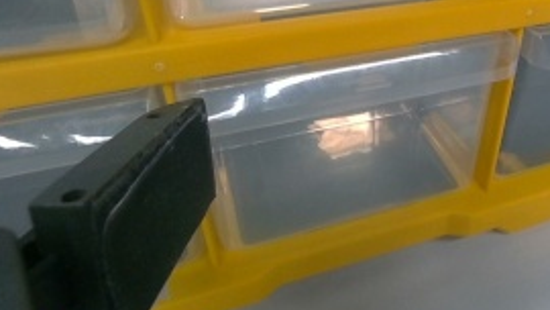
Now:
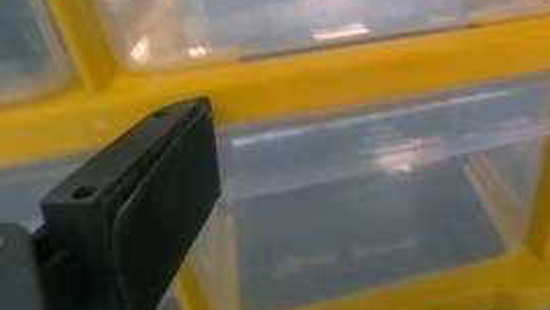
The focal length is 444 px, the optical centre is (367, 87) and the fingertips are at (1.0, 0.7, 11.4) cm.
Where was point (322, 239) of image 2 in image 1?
[308, 176]
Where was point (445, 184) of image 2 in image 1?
[405, 137]
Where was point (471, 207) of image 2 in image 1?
[429, 148]
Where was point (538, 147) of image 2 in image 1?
[484, 93]
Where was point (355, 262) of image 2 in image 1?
[334, 195]
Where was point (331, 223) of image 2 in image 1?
[315, 162]
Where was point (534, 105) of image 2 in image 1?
[481, 59]
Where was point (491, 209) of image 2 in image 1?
[446, 149]
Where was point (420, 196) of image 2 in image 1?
[385, 144]
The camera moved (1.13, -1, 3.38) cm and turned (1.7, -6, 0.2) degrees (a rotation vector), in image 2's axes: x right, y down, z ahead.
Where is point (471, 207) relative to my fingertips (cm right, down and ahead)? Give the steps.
Same point in image 1: (429, 148)
Lens distortion: small
Without the rotation = (429, 148) rotated by (-1.7, 6, -0.2) degrees = (478, 163)
Disparity in y = 163 - 207 = -44 px
Pixels from centre = 163 - 87 = 76 px
Depth = (focal length * move down - pixels from centre * move ahead) / disparity = (444 * (-1) - 76 * 3.38) / (-44) = (-444 - 256.88) / (-44) = -700.88 / (-44) = 15.9 cm
Right of the camera = (x - centre x) * depth / focal length = (471 - 367) * 15.9 / 444 = 3.7 cm
Down from the camera = (y - centre y) * depth / focal length = (207 - 87) * 15.9 / 444 = 4.3 cm
From the fingertips = (right, down, depth) - fingertips = (3.7, 4.3, 15.9) - (1.0, 0.7, 11.4) = (2.7, 3.6, 4.5) cm
Between the fingers? no
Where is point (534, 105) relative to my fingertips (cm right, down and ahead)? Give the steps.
Same point in image 1: (481, 59)
Lens distortion: small
Without the rotation = (481, 59) rotated by (-1.7, 6, -0.2) degrees = (532, 71)
Disparity in y = 71 - 105 = -34 px
Pixels from centre = 71 - 87 = -16 px
Depth = (focal length * move down - pixels from centre * move ahead) / disparity = (444 * (-1) - (-16) * 3.38) / (-34) = (-444 - (-54.08)) / (-34) = -389.92 / (-34) = 11.5 cm
Right of the camera = (x - centre x) * depth / focal length = (534 - 367) * 11.5 / 444 = 4.3 cm
Down from the camera = (y - centre y) * depth / focal length = (105 - 87) * 11.5 / 444 = 0.5 cm
From the fingertips = (right, down, depth) - fingertips = (4.3, 0.5, 11.5) - (1.0, 0.7, 11.4) = (3.3, -0.2, 0.1) cm
Between the fingers? maybe
